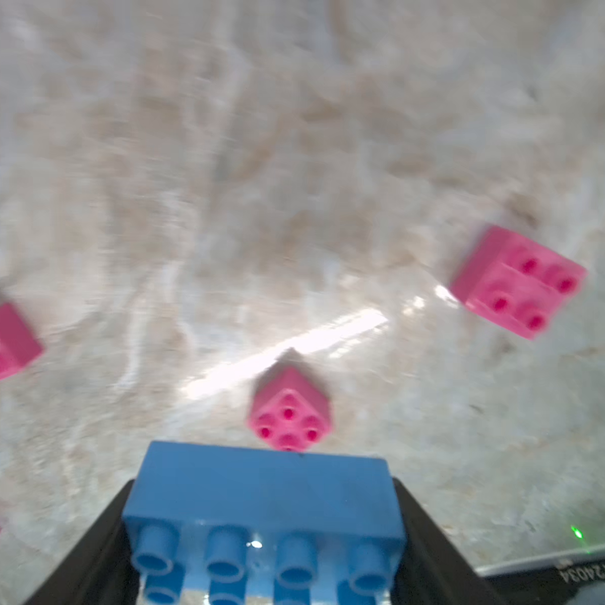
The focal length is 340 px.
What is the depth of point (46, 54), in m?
0.14
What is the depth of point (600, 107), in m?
0.13
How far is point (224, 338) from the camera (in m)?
0.18
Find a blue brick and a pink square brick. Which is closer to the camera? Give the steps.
Blue brick: at (212, 498), depth ≈ 7.6 cm
Pink square brick: at (515, 284), depth ≈ 13.1 cm
Compare the depths: 7.6 < 13.1
Closer: blue brick
